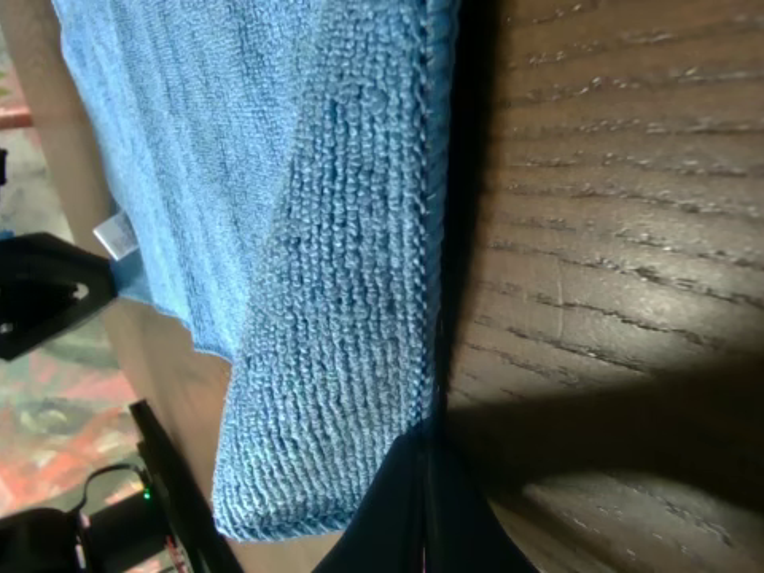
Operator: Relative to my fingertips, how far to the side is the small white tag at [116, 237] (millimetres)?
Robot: left 168
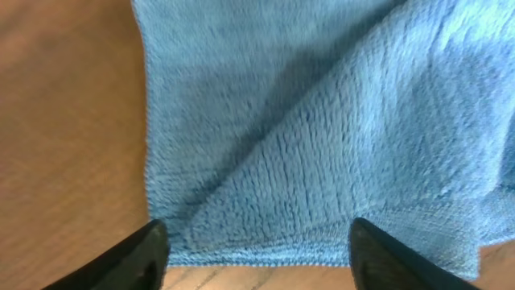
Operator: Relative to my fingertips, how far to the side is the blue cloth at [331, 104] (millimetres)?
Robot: right 34
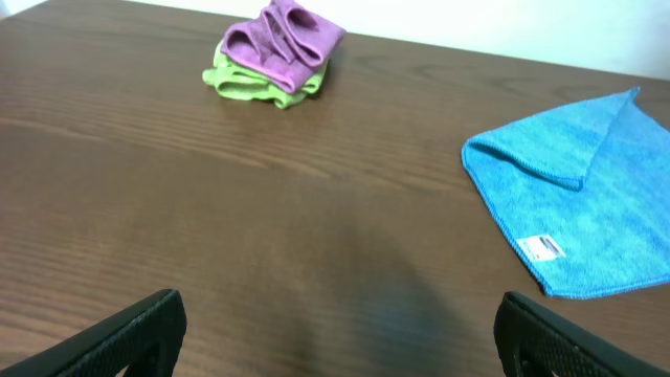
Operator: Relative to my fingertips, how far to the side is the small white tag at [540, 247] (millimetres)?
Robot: right 171
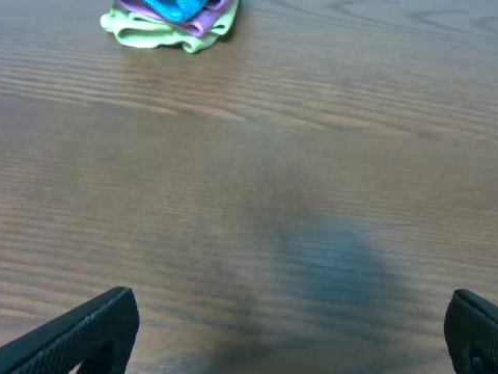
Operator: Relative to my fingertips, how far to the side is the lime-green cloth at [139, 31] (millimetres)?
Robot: left 154
